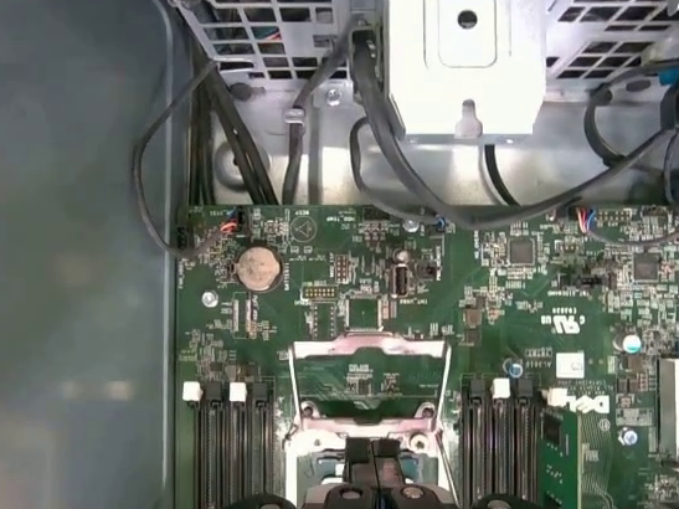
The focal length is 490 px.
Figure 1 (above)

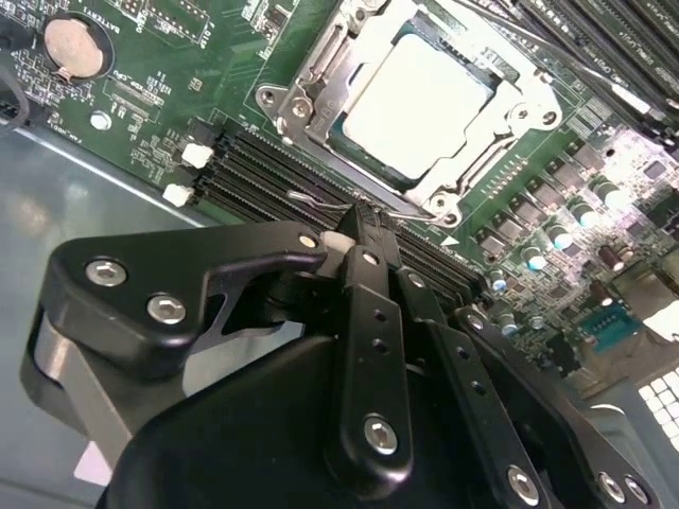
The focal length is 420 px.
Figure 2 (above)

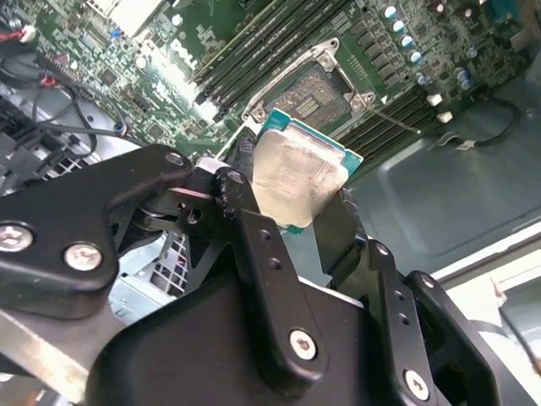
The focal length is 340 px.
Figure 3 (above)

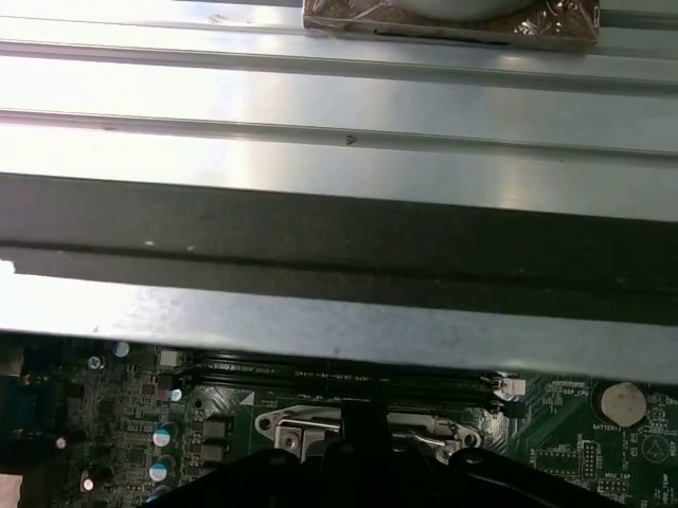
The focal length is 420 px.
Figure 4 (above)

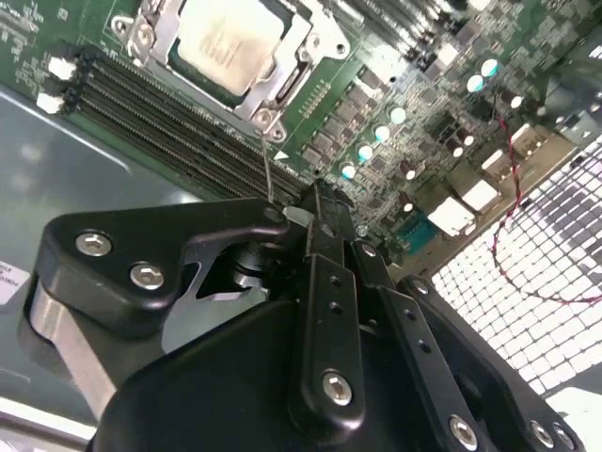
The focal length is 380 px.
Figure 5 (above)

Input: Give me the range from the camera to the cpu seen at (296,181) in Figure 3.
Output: Approximately 14.7 centimetres
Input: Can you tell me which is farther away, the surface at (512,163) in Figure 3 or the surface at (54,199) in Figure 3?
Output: The surface at (512,163) in Figure 3
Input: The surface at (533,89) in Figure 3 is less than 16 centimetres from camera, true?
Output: Nope
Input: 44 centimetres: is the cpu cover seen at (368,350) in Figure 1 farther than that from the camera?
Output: Nope
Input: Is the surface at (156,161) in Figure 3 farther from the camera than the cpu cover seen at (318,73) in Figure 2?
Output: Nope
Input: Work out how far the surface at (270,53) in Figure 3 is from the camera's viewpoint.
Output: Approximately 27.0 centimetres
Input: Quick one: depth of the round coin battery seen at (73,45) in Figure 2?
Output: Approximately 14.8 centimetres
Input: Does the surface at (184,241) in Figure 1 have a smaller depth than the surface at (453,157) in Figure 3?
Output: Yep
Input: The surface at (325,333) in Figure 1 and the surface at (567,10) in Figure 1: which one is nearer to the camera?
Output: The surface at (567,10) in Figure 1
